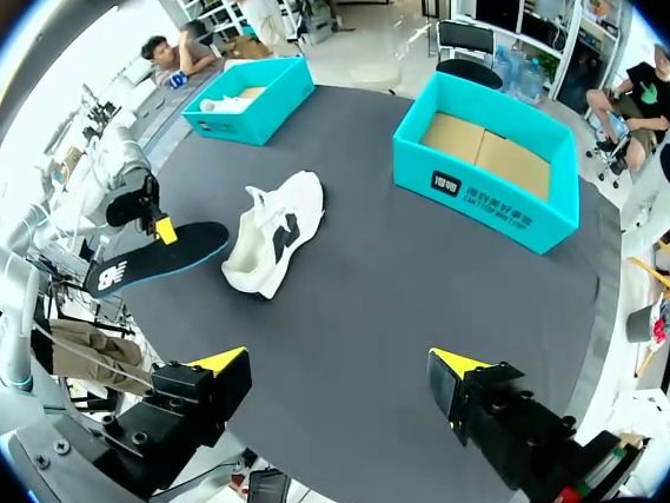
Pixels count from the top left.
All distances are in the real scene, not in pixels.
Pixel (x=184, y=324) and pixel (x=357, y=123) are 694 millimeters apart.
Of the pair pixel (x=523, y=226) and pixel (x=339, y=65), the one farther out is pixel (x=339, y=65).
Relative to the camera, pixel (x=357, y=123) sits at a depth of 613 millimeters.
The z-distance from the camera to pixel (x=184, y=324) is 517 millimeters.
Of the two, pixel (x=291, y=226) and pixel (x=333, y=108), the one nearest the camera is pixel (x=291, y=226).
